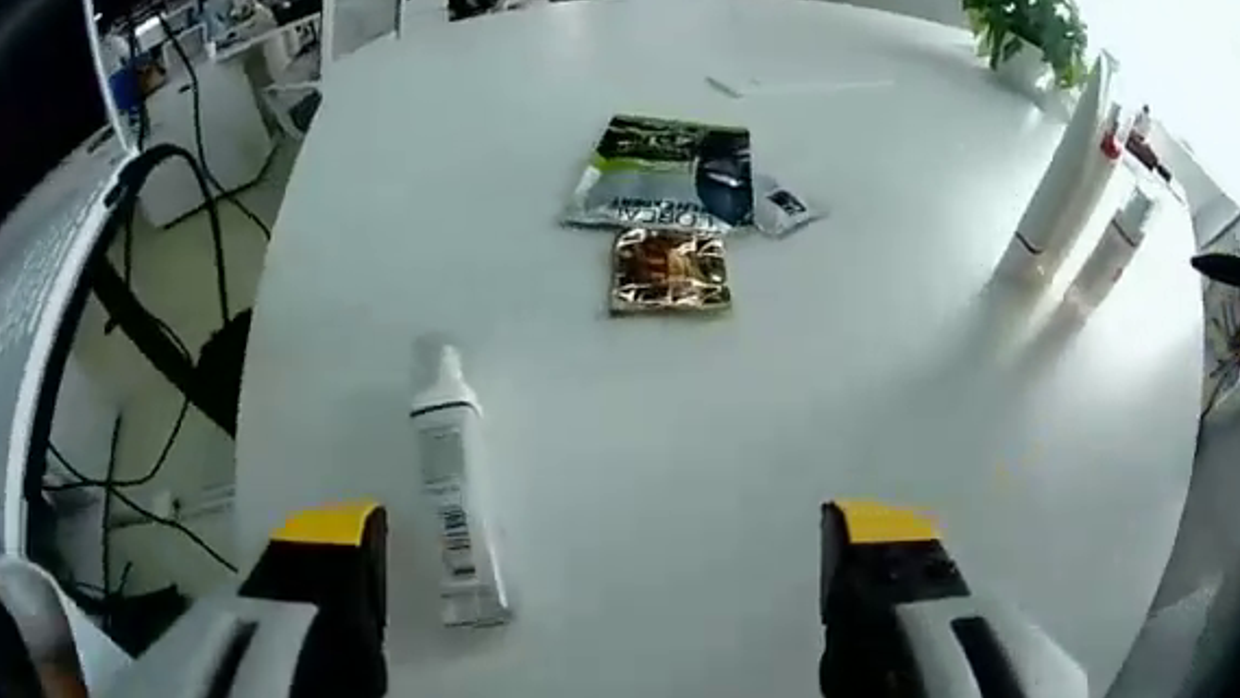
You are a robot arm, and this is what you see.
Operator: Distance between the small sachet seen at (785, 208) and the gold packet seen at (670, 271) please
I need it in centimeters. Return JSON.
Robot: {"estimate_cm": 10.1}
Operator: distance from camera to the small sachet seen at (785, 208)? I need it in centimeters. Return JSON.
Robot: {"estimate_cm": 28.3}
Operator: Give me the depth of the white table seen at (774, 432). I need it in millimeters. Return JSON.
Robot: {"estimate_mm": 183}
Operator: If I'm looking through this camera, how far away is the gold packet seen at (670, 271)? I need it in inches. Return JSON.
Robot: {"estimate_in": 9.7}
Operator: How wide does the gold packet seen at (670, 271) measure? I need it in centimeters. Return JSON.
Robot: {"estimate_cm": 6.4}
